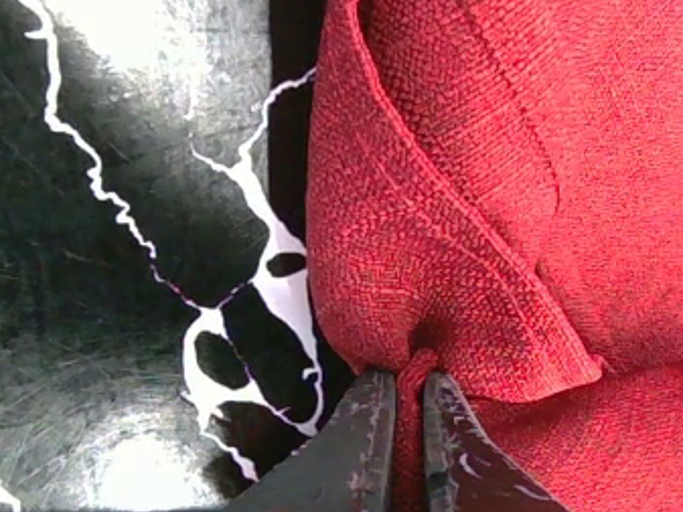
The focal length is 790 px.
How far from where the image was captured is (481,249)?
0.413ft

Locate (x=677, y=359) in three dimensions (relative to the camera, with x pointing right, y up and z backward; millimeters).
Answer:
(87, -27, -196)

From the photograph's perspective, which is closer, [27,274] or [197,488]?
[27,274]

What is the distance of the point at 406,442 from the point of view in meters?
0.127

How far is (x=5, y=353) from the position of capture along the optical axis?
11.6cm

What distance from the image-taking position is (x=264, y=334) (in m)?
0.137

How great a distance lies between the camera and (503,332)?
0.445 feet

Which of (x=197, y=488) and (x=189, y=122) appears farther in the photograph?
(x=197, y=488)

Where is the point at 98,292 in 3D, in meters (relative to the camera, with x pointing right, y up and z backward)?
(-0.035, -0.005, -0.119)

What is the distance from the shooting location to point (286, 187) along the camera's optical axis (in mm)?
127

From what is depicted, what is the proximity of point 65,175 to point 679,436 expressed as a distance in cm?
14.2

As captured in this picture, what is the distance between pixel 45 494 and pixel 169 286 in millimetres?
39

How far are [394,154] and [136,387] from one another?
55mm

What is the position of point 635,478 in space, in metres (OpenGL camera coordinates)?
(0.064, -0.049, -0.166)

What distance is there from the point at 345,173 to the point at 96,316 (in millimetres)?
42

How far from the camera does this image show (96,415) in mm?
127

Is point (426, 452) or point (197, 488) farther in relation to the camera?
point (197, 488)

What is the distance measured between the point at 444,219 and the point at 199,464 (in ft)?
0.204

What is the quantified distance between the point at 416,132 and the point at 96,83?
4.6 centimetres

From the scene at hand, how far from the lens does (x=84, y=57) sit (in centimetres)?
10.4

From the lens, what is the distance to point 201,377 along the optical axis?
5.28 inches
